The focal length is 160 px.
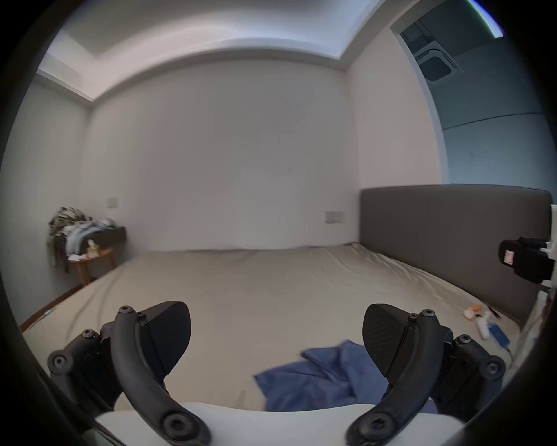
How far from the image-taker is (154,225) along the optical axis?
1.199 metres

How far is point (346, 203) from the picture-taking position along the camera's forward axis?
1.386m

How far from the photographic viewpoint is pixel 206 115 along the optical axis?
1.126 metres

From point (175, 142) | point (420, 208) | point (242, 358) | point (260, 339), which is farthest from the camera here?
point (175, 142)

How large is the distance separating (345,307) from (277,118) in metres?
1.400

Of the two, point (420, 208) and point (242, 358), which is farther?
point (420, 208)

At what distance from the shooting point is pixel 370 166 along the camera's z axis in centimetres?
121.7

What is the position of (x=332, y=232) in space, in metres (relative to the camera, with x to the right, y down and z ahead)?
(0.470, 0.077, 1.403)

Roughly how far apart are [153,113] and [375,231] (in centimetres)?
223.8

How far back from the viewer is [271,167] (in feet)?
4.161

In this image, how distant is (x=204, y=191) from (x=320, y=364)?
130.6 cm

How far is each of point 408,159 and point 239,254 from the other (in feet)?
4.475

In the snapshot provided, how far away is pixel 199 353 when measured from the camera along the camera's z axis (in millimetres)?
337

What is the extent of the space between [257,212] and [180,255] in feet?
2.347

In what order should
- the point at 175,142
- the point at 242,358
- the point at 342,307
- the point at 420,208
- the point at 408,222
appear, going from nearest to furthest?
the point at 242,358
the point at 342,307
the point at 420,208
the point at 408,222
the point at 175,142

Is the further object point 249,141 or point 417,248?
point 249,141

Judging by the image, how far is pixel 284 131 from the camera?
1237 millimetres

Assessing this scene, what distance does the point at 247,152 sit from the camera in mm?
1226

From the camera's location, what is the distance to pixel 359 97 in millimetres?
1128

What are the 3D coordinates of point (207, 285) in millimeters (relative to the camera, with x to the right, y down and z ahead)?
(-354, 306, 739)

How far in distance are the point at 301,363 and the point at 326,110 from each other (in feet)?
5.652

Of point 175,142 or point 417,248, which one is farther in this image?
point 175,142

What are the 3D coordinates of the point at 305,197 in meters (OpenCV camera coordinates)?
(0.218, -0.215, 1.335)
